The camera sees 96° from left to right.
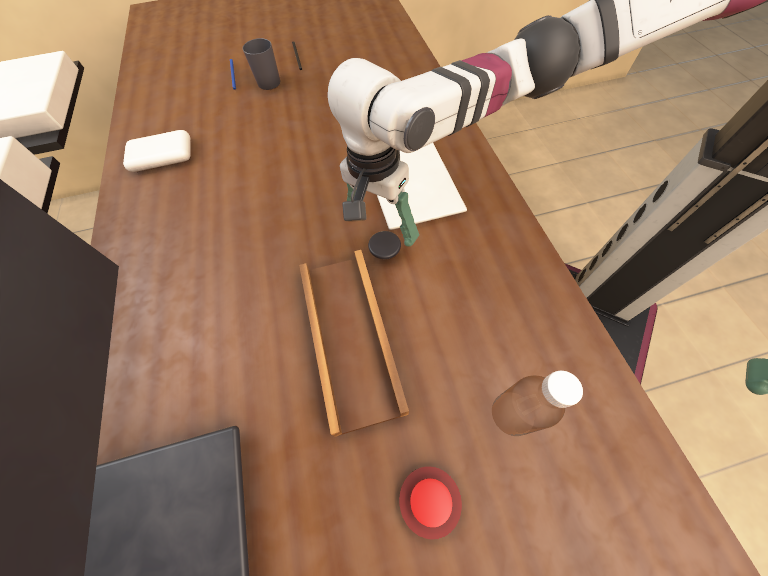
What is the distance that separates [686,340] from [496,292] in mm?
1337

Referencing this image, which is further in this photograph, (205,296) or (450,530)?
(205,296)

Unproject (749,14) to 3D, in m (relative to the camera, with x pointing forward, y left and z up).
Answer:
(2.540, -2.707, 2.026)

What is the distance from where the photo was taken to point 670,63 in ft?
7.518

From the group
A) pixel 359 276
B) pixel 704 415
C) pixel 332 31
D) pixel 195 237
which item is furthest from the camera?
pixel 704 415

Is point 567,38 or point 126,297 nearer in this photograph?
point 567,38

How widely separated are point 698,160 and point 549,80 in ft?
1.692

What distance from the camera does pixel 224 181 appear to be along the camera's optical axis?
2.432 feet

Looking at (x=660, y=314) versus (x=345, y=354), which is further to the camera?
(x=660, y=314)

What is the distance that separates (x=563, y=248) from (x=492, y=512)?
1.469 meters

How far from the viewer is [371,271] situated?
620 millimetres

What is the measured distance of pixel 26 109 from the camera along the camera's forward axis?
0.773 meters

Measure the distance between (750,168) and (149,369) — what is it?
1153 millimetres

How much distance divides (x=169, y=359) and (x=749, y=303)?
211.9 cm

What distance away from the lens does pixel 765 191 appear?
0.680 metres

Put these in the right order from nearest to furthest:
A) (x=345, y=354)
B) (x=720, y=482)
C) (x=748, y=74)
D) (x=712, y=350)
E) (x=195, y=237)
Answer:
1. (x=345, y=354)
2. (x=195, y=237)
3. (x=720, y=482)
4. (x=712, y=350)
5. (x=748, y=74)

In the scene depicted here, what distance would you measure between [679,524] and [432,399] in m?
0.335

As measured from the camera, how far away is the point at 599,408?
1.631 ft

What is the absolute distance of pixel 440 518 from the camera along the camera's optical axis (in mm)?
420

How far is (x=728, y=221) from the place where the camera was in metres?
0.760

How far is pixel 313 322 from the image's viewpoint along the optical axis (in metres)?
0.539

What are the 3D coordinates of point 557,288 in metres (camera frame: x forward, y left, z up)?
(0.591, -0.299, -0.001)

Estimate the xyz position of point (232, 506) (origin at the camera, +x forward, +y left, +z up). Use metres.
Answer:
(0.431, 0.190, -0.274)
